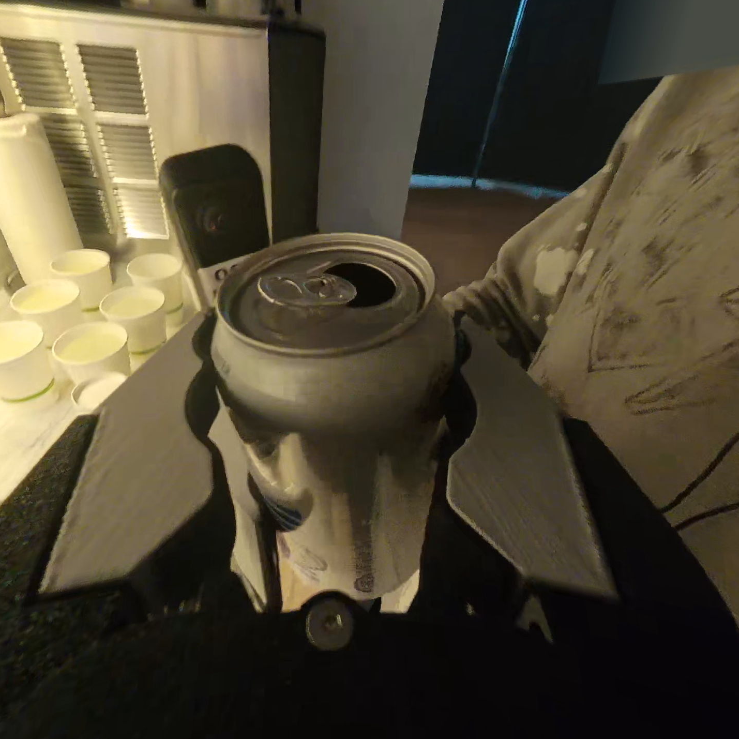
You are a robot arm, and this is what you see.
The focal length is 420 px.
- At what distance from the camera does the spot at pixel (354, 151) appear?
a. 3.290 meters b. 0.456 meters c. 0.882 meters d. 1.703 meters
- d
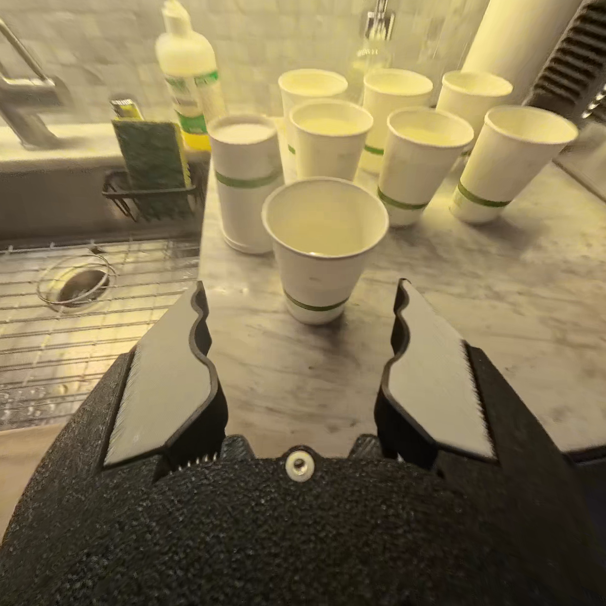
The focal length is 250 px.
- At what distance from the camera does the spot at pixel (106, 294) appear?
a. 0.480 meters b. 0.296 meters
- a
